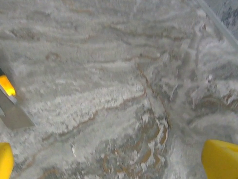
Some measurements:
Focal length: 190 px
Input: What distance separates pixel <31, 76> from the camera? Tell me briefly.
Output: Depth: 19.0 cm.
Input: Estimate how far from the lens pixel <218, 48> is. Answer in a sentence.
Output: I'd estimate 25.3 cm.
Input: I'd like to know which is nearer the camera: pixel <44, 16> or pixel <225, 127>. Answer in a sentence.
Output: It's pixel <225, 127>.
